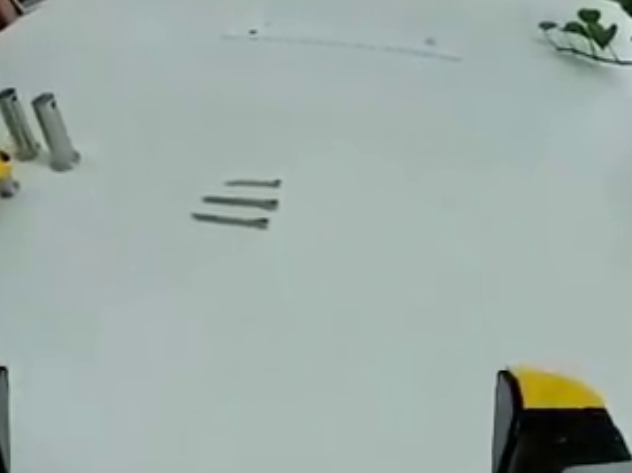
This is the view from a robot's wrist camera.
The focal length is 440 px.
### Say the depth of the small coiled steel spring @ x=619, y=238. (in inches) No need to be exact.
Not in the image

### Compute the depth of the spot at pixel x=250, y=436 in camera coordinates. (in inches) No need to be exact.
8

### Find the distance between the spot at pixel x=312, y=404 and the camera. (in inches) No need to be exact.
8

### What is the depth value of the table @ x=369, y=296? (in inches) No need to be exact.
10

